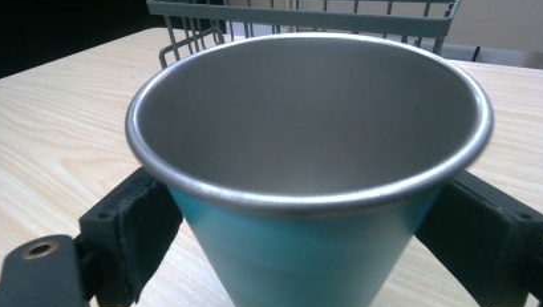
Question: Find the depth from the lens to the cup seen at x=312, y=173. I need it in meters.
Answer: ~0.113 meters

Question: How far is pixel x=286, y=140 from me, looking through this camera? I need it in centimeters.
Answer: ~10.6 centimeters

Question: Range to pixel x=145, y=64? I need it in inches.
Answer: ~16.4 inches

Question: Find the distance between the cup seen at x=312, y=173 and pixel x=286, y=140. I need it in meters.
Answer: ~0.018 meters

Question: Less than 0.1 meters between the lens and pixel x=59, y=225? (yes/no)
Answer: No

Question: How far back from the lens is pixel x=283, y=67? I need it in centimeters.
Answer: ~9.4 centimeters

